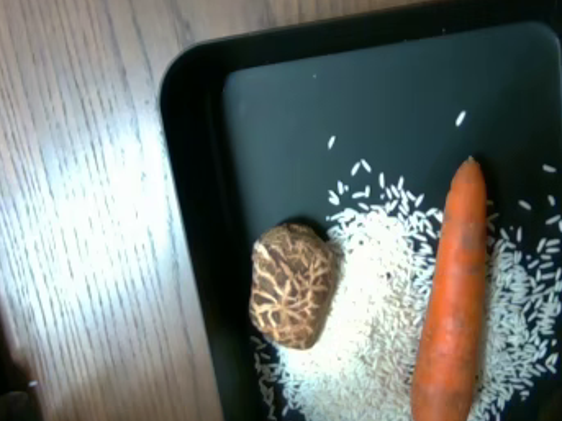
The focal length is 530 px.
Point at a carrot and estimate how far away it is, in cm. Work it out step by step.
Pixel: (446, 359)
Edges: (431, 296), (481, 304)
Size in the image = √((481 - 431)² + (304 - 296)²) = 51 px
Physical size ≈ 2.3 cm
Depth = focal length × physical size / size in the image = 530 × 2.3 / 51 = 23.9 cm
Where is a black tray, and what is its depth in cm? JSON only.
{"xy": [508, 54], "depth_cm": 23.7}
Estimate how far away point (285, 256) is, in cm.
25.3
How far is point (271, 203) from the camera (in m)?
0.27
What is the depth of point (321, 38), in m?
0.23
